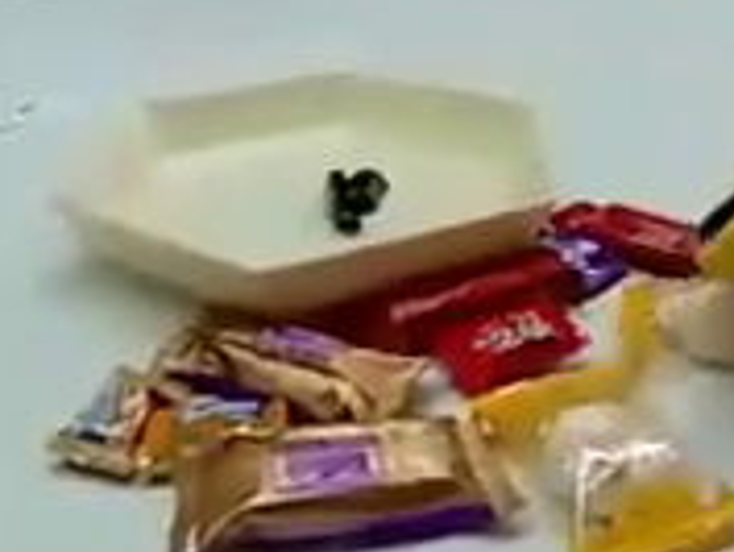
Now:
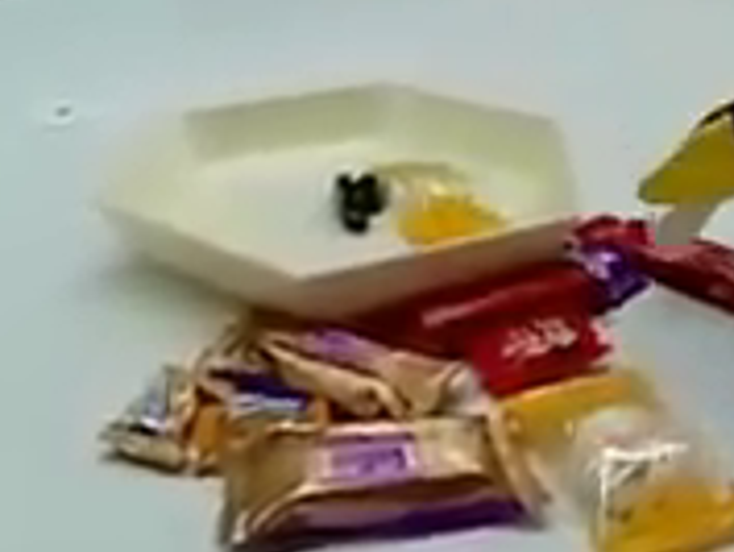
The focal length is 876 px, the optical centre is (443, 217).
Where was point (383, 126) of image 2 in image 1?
[348, 115]
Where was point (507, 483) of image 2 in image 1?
[478, 488]
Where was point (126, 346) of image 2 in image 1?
[81, 348]
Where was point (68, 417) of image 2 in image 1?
[20, 423]
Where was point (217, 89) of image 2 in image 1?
[182, 82]
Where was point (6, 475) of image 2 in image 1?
out of view
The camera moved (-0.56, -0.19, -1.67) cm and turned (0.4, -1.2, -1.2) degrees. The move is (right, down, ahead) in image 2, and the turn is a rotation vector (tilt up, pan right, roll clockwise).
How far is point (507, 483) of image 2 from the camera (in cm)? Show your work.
Same point in image 1: (478, 488)
Lens distortion: too large to triangulate
Depth: about 23.4 cm
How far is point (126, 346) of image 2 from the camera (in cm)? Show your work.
Same point in image 1: (81, 348)
Lens distortion: too large to triangulate
Depth: about 30.7 cm
